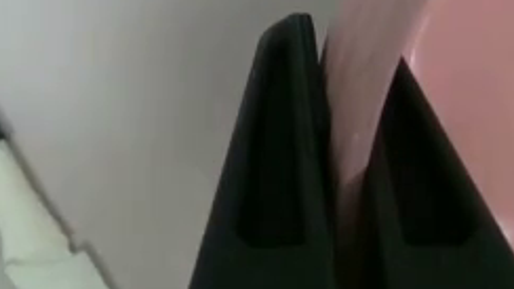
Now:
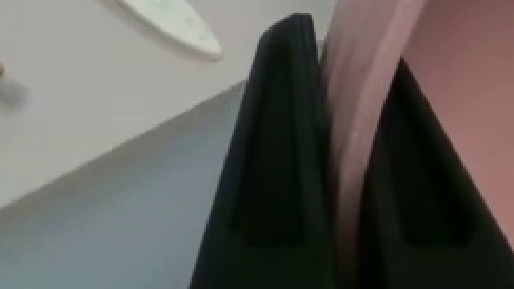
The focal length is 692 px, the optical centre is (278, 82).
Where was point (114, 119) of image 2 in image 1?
out of view
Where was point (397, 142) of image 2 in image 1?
on the gripper
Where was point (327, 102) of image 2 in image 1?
on the gripper
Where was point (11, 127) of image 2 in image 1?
out of view
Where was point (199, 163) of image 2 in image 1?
out of view
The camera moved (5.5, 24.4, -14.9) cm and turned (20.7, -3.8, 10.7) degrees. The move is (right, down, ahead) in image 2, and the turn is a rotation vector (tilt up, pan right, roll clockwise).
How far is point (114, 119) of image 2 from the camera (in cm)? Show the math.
Same point in image 1: out of view, so can't triangulate
Depth ≈ 30.7 cm
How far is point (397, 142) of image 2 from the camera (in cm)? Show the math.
Same point in image 1: it moves with the camera, so can't triangulate
Depth ≈ 9.6 cm
